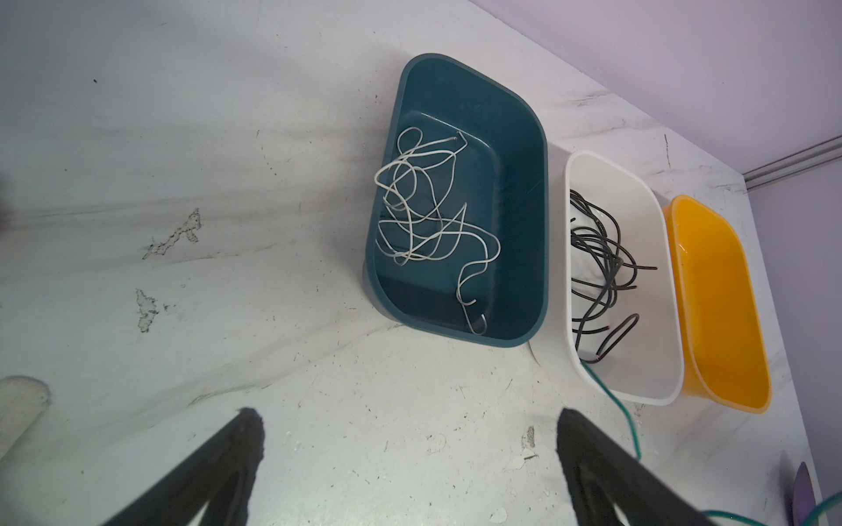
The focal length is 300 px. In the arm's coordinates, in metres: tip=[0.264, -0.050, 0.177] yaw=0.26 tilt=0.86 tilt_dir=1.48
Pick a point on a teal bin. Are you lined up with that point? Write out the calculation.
Teal bin: at (448, 99)
Going straight down, the gripper lands at: (336, 392)
Offset right in the picture ≈ 0.091 m
Offset up in the picture ≈ 0.271 m
Picture right, in the arm's axes = (cos(yaw), sin(yaw)) = (cos(0.26), sin(0.26)) = (0.966, 0.257)
Picture up, in the arm's axes = (-sin(yaw), cos(yaw)) = (-0.257, 0.966)
Move = offset right × picture right + offset up × picture up = 0.091 × (0.966, 0.257) + 0.271 × (-0.257, 0.966) = (0.018, 0.285) m
Goal = tip + move = (0.264, -0.050) + (0.018, 0.285) = (0.282, 0.235) m
Distance to move = √(0.018² + 0.285²) = 0.286 m
Lined up (within 0.02 m)? 0.286 ≥ 0.02, so no
